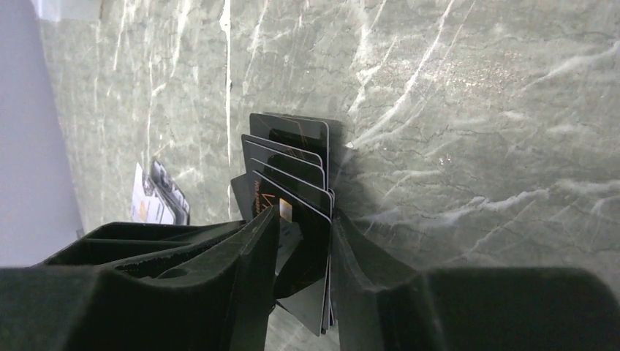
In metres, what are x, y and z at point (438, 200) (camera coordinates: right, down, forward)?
(0.045, 0.010, 0.117)

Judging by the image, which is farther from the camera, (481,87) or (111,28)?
(111,28)

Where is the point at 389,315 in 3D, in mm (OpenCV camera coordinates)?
(9, 18, 41)

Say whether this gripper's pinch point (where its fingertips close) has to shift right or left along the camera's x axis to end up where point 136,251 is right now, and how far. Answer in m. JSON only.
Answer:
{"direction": "left", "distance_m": 0.080}

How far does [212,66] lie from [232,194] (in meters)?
0.08

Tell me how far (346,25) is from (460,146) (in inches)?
2.56

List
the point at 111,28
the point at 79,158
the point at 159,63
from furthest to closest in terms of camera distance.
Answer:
the point at 79,158, the point at 111,28, the point at 159,63

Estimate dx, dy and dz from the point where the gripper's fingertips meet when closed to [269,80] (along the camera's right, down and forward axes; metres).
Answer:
(-0.018, -0.067, 0.014)

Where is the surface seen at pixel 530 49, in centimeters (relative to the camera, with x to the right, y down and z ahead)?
(6.1, -3.5, 8.9)

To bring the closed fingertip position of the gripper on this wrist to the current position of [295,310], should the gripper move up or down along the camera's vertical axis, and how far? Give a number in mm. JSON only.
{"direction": "down", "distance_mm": 54}

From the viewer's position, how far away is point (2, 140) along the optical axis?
1.694ft

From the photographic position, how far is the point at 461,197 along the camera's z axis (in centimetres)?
11.1

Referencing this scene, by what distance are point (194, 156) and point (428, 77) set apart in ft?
0.60

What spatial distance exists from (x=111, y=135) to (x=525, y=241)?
1.322 feet

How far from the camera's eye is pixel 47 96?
21.03 inches

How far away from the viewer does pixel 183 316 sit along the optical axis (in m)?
0.05

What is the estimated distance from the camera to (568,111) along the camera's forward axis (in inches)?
3.39

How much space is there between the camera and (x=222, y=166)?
0.21 metres

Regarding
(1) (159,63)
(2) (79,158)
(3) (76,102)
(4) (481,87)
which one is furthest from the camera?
(2) (79,158)

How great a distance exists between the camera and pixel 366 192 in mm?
138

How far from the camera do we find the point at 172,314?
4.5 centimetres

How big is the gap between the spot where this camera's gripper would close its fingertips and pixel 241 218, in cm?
7.8

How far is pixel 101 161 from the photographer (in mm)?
413

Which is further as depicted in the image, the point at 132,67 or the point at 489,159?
the point at 132,67

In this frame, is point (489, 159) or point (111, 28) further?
point (111, 28)

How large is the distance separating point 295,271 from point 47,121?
0.62 meters

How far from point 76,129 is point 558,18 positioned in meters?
0.57
